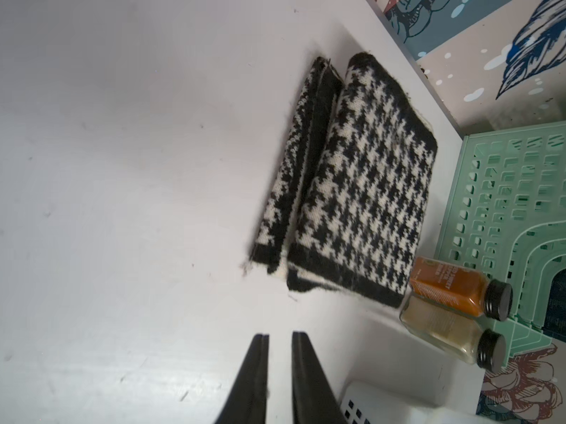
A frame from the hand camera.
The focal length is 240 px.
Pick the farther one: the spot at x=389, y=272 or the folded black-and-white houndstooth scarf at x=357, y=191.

The spot at x=389, y=272 is the farther one.

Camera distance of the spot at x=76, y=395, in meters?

I'd estimate 0.160 meters.

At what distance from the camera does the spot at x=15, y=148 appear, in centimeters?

Its depth is about 13.5 centimeters.

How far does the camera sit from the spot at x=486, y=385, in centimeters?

Its depth is about 59.0 centimeters.

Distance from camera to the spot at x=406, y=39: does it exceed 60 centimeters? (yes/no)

No.

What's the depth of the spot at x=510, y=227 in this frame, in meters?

About 0.321 meters from the camera.

